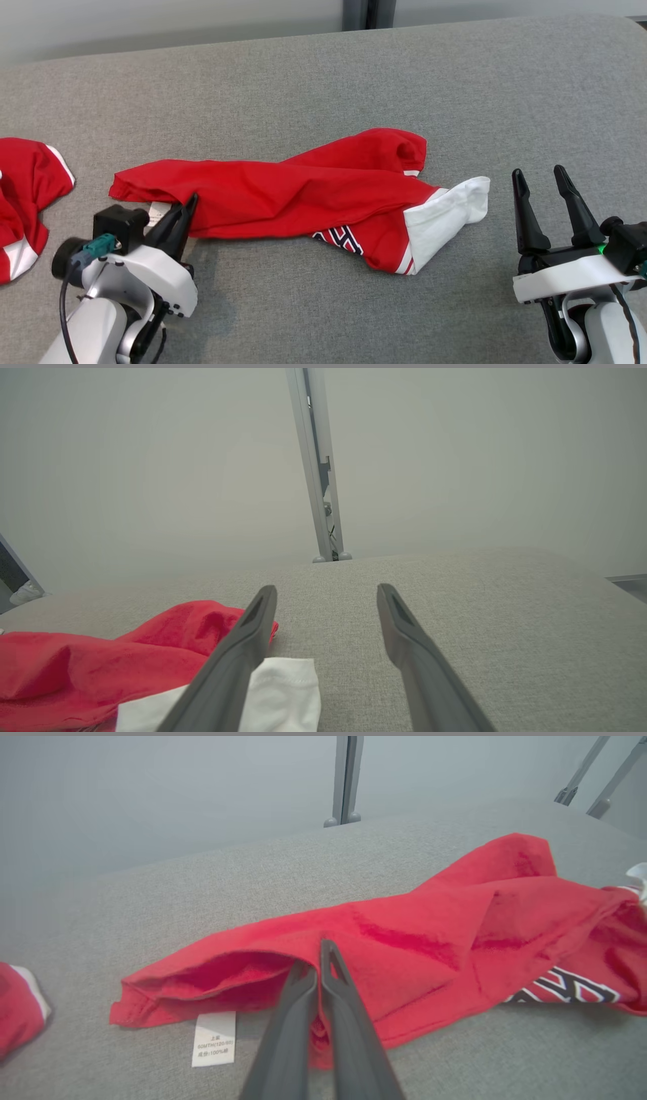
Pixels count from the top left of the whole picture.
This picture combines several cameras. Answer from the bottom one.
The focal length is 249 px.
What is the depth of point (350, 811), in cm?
67.9
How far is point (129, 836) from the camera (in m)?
0.49
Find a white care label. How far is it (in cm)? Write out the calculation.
Position in the image: (214, 1038)
Opposite edges: (213, 1065), (214, 1013)
Size in the image = √((214 − 213)² + (1065 − 1013)²) = 52 px
Real size ≈ 3.2 cm
Distance = focal length × real size ÷ size in the image = 249 × 3.2 ÷ 52 = 15.3 cm
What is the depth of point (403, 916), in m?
0.16
